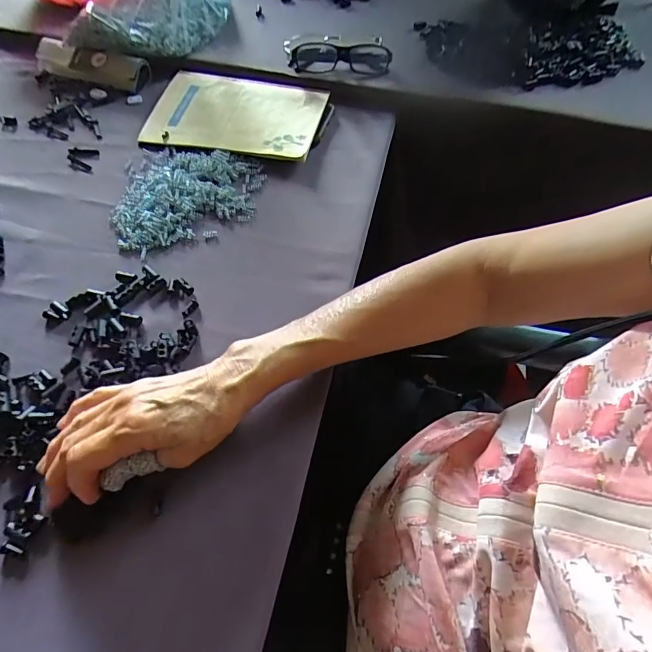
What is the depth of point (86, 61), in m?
0.569
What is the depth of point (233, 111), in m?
0.530
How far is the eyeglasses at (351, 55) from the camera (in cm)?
56.6
